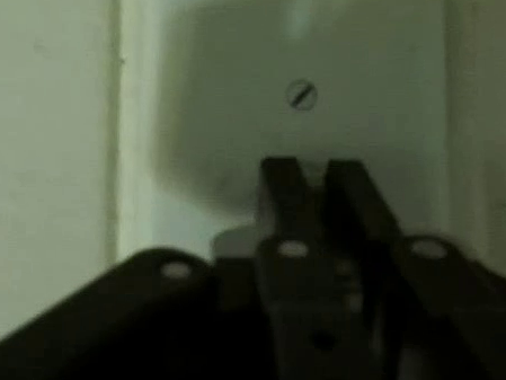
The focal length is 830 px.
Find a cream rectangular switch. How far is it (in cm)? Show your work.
Location: (284, 64)
Endpoints: (122, 106), (447, 115)
Apparent size = sqrt((447 - 122)^2 + (115 - 106)^2) = 325 px
Physical size: about 7.3 cm
Depth = focal length * physical size / apparent size = 830 * 7.3 / 325 = 18.6 cm
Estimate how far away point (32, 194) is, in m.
0.18
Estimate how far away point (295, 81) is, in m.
0.18
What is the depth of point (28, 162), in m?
0.18
